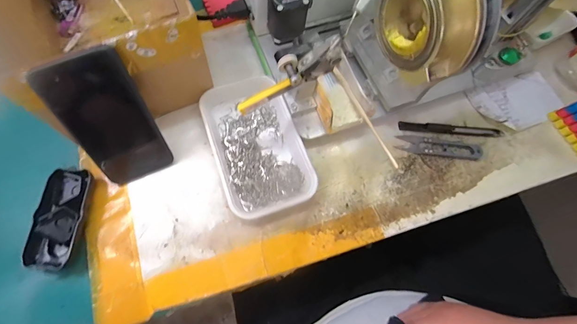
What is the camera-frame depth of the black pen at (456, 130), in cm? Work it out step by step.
Edge pixels: (397, 125), (502, 133)
True span across the line of sight ≈ 13.2 cm
Span in the image = √((502 - 397)² + (133 - 125)²) = 105 px
Focal length ≈ 310 px
Depth = focal length × true span / span in the image = 310 × 13.2 / 105 = 39.0 cm
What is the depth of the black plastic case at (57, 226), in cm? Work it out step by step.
Edge pixels: (72, 170), (43, 270)
True span across the line of sight ≈ 11.6 cm
Span in the image = √((72 - 43)² + (270 - 170)²) = 104 px
Depth = focal length × true span / span in the image = 310 × 11.6 / 104 = 34.6 cm
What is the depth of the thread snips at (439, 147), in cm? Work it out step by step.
Edge pixels: (396, 145), (482, 155)
True span across the line of sight ≈ 10.6 cm
Span in the image = √((482 - 396)² + (155 - 145)²) = 87 px
Depth = focal length × true span / span in the image = 310 × 10.6 / 87 = 37.8 cm
